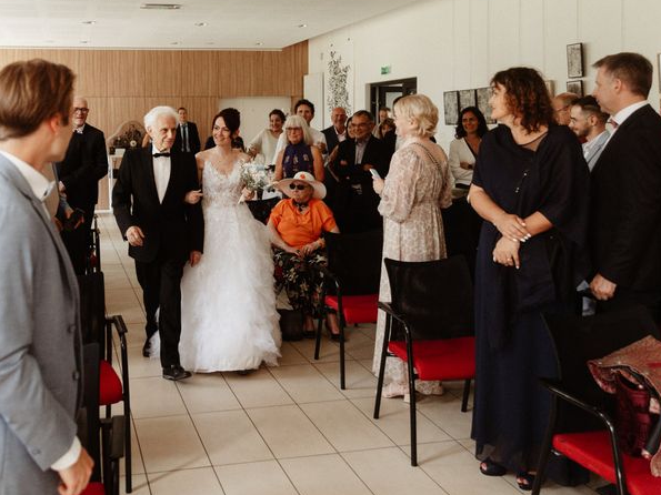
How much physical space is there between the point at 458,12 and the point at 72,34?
7.56 metres

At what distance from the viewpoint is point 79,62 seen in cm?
1792

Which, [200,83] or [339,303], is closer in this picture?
[339,303]

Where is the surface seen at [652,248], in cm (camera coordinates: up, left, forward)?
(0, -141, 363)

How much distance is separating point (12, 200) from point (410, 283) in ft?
9.36

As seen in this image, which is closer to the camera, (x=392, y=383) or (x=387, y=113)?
(x=392, y=383)

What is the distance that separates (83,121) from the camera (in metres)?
7.83

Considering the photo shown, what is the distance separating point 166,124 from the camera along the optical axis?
5125 mm

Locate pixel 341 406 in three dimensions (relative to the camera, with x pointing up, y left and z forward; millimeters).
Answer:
(-943, -66, 4911)

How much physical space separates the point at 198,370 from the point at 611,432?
3356 mm

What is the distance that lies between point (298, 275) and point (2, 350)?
15.9 ft

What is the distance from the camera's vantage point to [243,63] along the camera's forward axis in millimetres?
18867

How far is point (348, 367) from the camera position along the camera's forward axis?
574cm

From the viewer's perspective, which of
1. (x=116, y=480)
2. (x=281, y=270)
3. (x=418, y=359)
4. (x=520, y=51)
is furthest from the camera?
(x=520, y=51)

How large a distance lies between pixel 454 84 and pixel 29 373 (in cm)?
1045

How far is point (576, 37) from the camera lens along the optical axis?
8850 millimetres

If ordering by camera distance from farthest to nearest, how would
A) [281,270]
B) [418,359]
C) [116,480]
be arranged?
[281,270]
[418,359]
[116,480]

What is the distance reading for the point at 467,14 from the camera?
11107 millimetres

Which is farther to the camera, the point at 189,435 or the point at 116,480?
the point at 189,435

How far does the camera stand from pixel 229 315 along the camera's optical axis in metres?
5.44

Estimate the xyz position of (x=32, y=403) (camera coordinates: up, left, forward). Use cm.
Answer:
(-31, 60, 167)

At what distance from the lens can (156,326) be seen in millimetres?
6030

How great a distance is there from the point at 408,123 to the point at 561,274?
1.60 meters
